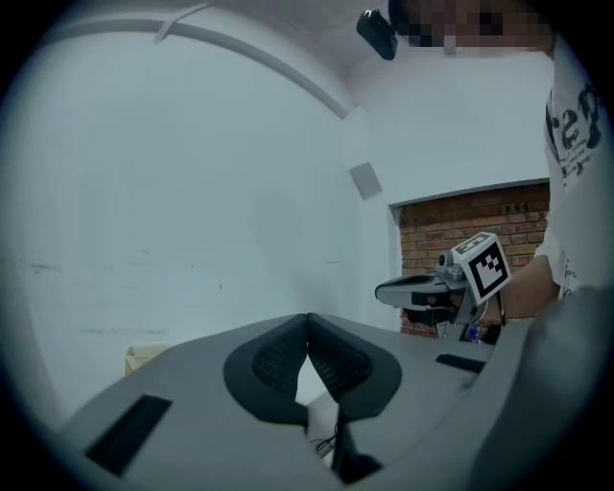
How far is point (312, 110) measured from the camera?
70.2 cm

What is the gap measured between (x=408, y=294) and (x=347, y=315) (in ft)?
2.34

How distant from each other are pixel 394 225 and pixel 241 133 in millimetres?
1023

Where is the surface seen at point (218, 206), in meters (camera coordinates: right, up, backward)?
(-0.269, 0.111, -0.391)

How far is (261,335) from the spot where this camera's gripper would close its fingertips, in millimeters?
51

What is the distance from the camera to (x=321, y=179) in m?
0.70

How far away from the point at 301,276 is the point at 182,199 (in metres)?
0.49

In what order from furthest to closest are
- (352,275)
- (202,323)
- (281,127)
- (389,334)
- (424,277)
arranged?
(352,275)
(281,127)
(202,323)
(424,277)
(389,334)

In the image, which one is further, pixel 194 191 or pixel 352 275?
pixel 352 275

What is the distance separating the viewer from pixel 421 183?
700mm

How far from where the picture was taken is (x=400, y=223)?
0.94 metres

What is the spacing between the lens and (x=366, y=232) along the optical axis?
944 mm

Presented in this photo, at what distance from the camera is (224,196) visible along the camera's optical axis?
1.327 ft

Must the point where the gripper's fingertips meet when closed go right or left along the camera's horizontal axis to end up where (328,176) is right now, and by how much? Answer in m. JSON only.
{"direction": "right", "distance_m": 0.106}

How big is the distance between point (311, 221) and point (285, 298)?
1.129 ft

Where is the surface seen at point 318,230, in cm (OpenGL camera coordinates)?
(5.2, 5.9, -66.3)

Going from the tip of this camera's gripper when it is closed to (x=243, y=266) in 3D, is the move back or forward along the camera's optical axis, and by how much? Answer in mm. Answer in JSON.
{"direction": "forward", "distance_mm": 323}

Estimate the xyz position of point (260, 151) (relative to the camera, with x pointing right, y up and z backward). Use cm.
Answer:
(-18.0, 35.5, -48.6)

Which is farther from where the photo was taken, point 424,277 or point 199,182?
point 199,182

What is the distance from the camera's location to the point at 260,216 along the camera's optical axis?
18.96 inches

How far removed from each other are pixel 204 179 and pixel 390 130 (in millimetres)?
1178

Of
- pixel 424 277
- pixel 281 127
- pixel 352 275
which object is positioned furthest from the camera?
pixel 352 275

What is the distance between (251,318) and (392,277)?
2.772 ft

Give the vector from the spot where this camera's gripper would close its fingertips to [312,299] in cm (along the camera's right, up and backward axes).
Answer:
(1.2, -19.4, -50.0)

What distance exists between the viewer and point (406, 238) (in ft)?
2.99

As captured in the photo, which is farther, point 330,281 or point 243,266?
point 330,281

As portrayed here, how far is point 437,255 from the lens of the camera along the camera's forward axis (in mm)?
752
